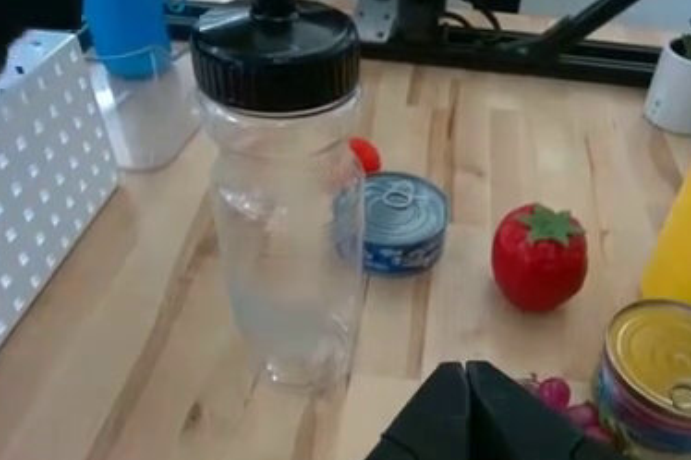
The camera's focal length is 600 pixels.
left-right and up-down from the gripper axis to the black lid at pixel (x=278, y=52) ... left by 2.3 in, up by 2.3 in
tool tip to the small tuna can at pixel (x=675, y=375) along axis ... 7.9 in
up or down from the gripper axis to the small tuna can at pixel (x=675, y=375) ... down
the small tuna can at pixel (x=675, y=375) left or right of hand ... right
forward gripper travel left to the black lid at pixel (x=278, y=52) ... 5.4 in
